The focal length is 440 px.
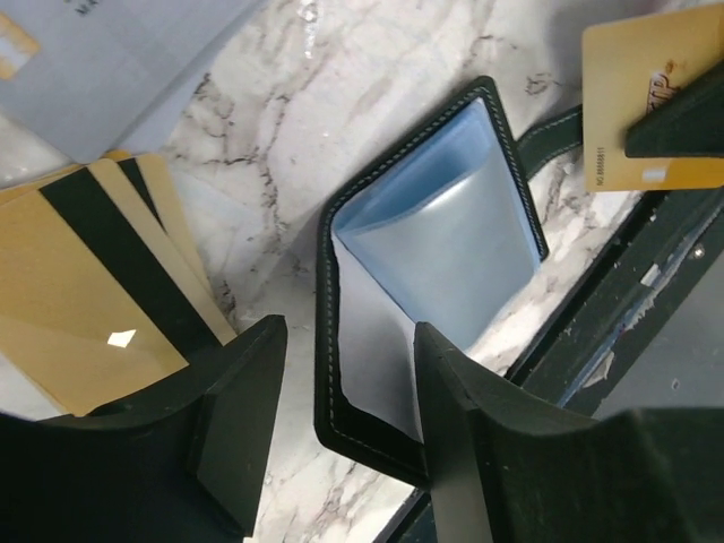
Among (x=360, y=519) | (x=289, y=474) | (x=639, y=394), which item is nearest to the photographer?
(x=289, y=474)

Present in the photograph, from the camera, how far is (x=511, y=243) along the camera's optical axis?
0.609 ft

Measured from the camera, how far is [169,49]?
0.108m

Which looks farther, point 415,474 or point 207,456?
point 415,474

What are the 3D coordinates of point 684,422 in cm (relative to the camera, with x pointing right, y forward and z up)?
(2.4, 3.2, -1.1)

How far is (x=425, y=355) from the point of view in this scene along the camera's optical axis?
0.112 m

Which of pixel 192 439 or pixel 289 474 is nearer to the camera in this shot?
pixel 192 439

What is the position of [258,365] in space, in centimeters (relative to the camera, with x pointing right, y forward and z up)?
(-2.6, 10.7, -2.1)

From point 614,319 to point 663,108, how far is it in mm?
194

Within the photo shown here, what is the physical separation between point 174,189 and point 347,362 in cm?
7.0

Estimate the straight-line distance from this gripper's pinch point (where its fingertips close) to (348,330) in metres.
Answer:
0.020

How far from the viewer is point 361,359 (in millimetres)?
127

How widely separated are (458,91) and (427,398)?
0.116 metres

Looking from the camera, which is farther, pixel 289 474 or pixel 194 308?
pixel 289 474

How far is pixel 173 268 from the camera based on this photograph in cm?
13.5

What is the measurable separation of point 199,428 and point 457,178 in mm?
120

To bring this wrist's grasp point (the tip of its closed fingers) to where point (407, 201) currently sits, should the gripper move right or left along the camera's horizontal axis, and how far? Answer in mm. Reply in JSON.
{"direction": "right", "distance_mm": 21}

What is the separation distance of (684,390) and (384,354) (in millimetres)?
493

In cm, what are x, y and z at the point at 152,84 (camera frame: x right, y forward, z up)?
(-5.3, 11.0, 4.8)

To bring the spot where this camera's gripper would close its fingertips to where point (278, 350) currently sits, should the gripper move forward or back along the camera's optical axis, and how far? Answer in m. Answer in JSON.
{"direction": "back", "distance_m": 0.020}

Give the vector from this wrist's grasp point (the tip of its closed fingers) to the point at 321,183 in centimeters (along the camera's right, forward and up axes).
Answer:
(-0.8, 0.3, 5.1)

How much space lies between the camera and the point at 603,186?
201 millimetres

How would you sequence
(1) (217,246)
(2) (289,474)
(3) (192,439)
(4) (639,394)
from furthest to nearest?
(4) (639,394), (2) (289,474), (1) (217,246), (3) (192,439)

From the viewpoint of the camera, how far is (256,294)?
15.9cm

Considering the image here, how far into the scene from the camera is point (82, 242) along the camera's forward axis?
0.391 ft

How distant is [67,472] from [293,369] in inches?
5.60

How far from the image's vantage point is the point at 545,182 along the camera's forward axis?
0.690ft
